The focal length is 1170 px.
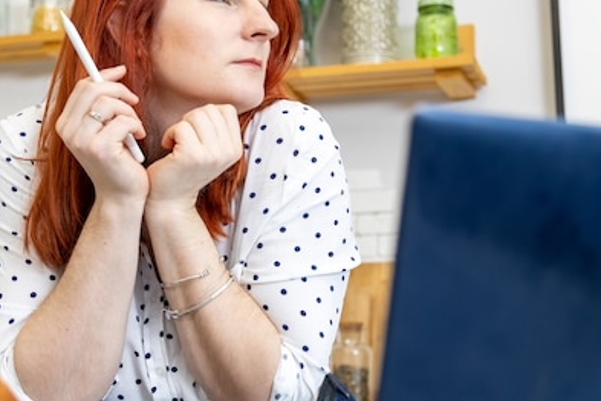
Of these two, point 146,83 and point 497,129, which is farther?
point 146,83

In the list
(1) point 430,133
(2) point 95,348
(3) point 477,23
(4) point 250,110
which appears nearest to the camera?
(1) point 430,133

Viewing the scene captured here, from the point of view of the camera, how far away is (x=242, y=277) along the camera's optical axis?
143cm

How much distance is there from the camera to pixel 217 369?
134 centimetres

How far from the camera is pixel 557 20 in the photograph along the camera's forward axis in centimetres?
287

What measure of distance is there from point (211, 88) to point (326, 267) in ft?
0.96

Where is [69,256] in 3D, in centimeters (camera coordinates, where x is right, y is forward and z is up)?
(-29, 148, -7)

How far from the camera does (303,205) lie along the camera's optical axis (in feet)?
4.81

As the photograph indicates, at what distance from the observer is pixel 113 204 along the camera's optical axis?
1.34m

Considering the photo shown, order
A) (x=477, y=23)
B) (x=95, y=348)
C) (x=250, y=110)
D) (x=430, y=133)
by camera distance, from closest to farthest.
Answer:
(x=430, y=133), (x=95, y=348), (x=250, y=110), (x=477, y=23)

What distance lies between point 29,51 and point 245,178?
1817 mm

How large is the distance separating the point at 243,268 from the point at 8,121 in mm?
402

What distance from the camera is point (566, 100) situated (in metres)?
2.87

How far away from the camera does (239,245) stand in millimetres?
1483

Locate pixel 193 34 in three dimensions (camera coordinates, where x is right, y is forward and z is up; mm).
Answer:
(-143, 1560, 221)

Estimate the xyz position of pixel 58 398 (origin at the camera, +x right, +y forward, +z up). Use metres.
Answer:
(-0.28, 1.34, -0.23)

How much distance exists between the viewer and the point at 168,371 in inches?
58.1

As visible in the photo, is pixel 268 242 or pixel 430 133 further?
pixel 268 242

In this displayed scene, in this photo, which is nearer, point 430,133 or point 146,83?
point 430,133

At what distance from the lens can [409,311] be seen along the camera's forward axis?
0.48 meters

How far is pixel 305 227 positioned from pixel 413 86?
1.61 m

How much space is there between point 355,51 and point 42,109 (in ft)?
4.61

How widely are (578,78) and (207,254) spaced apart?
5.75 ft
